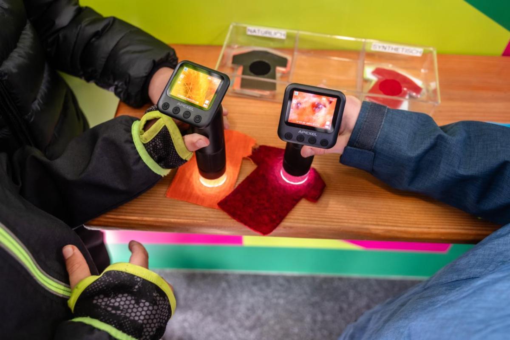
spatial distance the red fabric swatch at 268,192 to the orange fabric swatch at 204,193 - 8.5 cm.
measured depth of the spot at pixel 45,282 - 50.1 cm.
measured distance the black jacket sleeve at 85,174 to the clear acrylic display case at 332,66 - 45.4 cm.
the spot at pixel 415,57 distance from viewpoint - 80.8 cm.
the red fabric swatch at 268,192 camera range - 62.5 cm.
